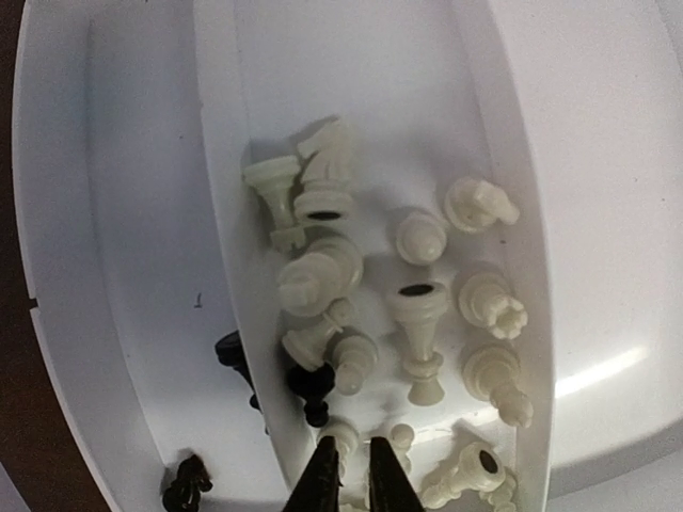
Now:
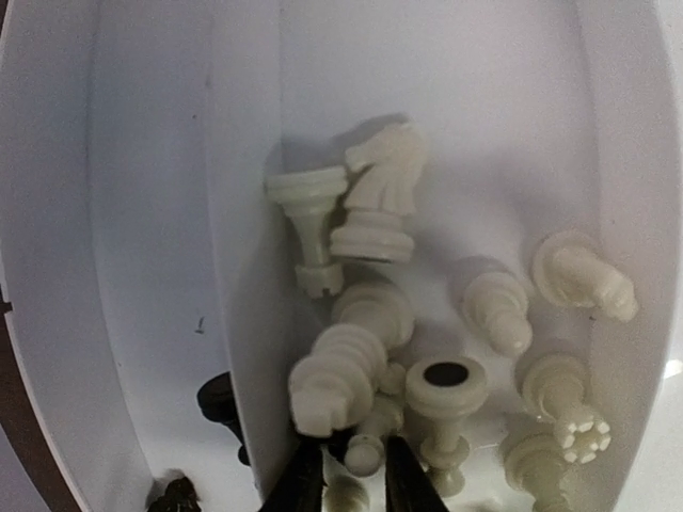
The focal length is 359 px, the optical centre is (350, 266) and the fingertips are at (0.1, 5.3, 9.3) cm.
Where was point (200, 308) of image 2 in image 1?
[196, 286]
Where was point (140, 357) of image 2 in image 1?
[148, 342]
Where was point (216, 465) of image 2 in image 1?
[223, 434]
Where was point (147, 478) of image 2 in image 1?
[159, 466]
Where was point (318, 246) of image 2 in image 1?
[285, 212]
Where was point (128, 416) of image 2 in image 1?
[139, 405]
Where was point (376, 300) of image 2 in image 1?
[333, 247]
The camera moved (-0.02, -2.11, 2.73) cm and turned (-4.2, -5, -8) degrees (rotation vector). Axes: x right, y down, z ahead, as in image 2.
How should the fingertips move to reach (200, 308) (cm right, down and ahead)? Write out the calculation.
Match in image 1: (196, 286)
Lens distortion: small
Without the rotation = (196, 286) rotated by (4.2, 5, 8) degrees = (232, 241)
Parallax in y = 241 - 308 = -67 px
Pixels from centre = 241 - 266 = -25 px
Depth = (focal length × move down - pixels from centre × move ahead) / parallax = (359 × (-2.11) - (-25) × 2.73) / (-67) = (-757.49 - (-68.25)) / (-67) = -689.24 / (-67) = 10.3 cm
Right of the camera ≈ -4.6 cm
Down from the camera ≈ 1.3 cm
From the fingertips = (right, down, depth) - fingertips = (-4.6, 1.3, 10.3) - (0.1, 5.3, 9.3) = (-4.7, -4.0, 1.0) cm
Would closing now pinch that exact spot? no
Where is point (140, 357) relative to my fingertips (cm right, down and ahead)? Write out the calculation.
Match in image 1: (148, 342)
Lens distortion: too large to triangulate
Depth ≈ 10.8 cm
Right of the camera ≈ -7.4 cm
Down from the camera ≈ 3.2 cm
From the fingertips = (right, down, depth) - fingertips = (-7.4, 3.2, 10.8) - (0.1, 5.3, 9.3) = (-7.5, -2.1, 1.5) cm
Would closing now pinch that exact spot? no
